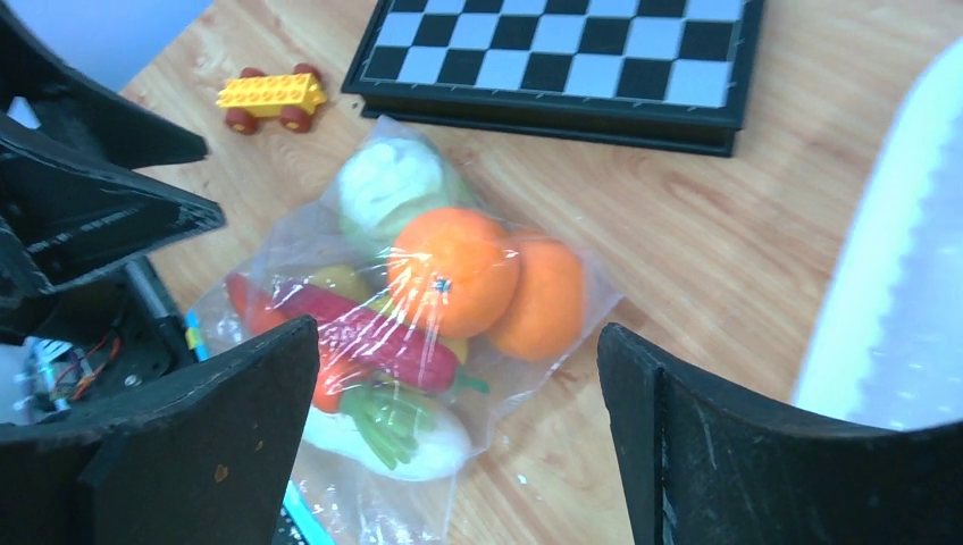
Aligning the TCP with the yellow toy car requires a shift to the left.
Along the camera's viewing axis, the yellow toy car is 457 millimetres out.
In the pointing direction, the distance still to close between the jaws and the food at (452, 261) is 86 millimetres.
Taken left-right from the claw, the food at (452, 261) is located 7 millimetres left.
